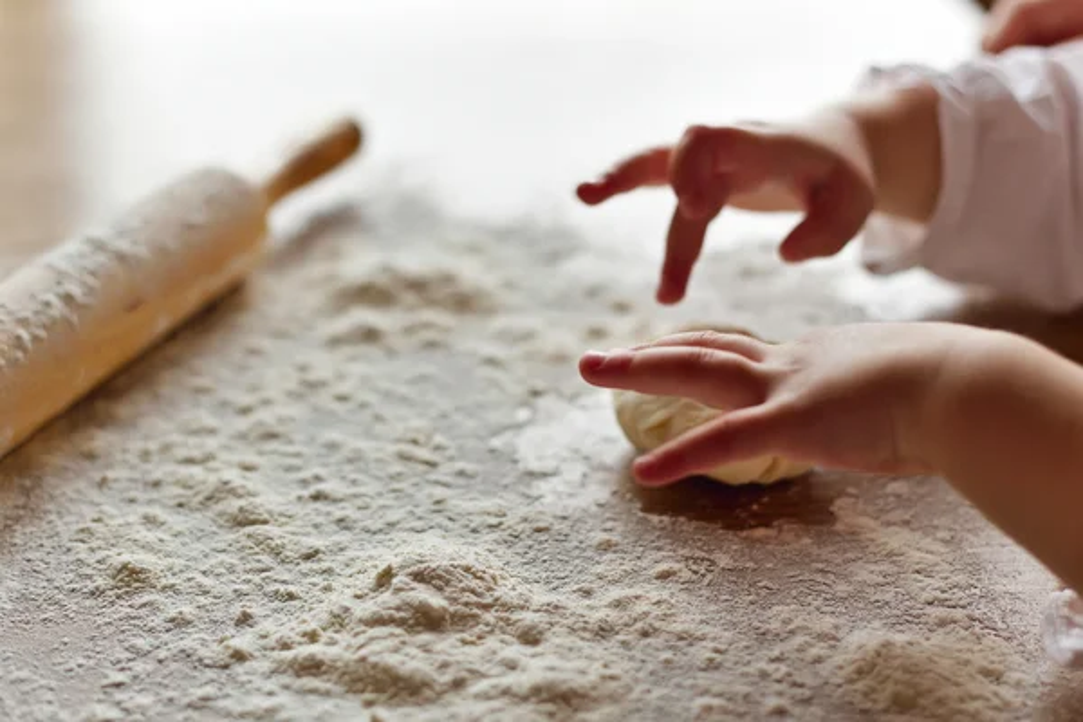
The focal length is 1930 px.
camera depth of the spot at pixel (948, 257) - 0.72 metres.
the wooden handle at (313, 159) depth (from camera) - 0.83 metres.
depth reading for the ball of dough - 0.62 metres.
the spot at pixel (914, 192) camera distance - 0.71 metres.
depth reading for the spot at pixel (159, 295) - 0.69 metres.
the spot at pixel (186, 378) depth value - 0.68 metres.
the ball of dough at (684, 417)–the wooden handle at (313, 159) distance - 0.28 metres.
